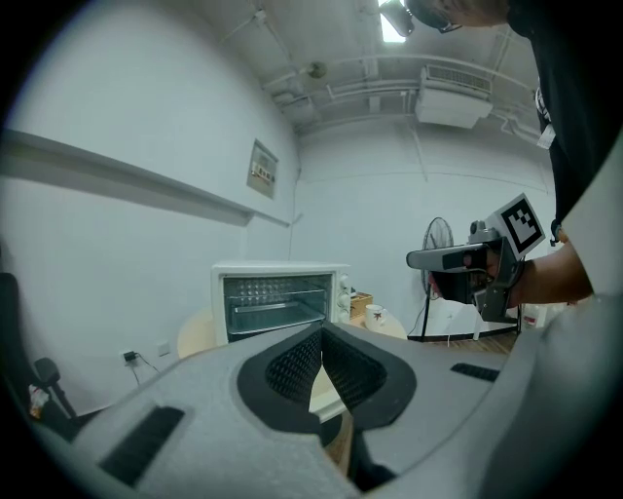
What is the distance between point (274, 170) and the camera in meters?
1.660

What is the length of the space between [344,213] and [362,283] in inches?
35.49

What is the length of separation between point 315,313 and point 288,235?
65.00 inches

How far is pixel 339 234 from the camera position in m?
1.848

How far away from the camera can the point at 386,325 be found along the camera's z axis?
1.930 feet

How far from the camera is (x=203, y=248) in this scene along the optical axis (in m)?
1.031

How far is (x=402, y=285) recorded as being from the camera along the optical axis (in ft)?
5.163

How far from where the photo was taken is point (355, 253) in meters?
1.771

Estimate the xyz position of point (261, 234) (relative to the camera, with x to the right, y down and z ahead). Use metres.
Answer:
(-0.587, -0.164, 1.555)

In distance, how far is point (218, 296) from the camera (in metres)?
0.298

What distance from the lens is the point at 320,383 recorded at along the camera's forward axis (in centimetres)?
27.9

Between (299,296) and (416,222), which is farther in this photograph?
(416,222)

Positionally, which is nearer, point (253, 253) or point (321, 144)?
point (253, 253)

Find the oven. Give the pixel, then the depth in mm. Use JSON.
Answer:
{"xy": [277, 297], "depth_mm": 620}

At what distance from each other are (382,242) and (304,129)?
2.136 m

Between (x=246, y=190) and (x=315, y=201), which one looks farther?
(x=315, y=201)

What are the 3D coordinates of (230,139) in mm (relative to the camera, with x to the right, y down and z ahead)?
(-736, -953, 1001)

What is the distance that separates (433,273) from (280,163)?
6.671ft
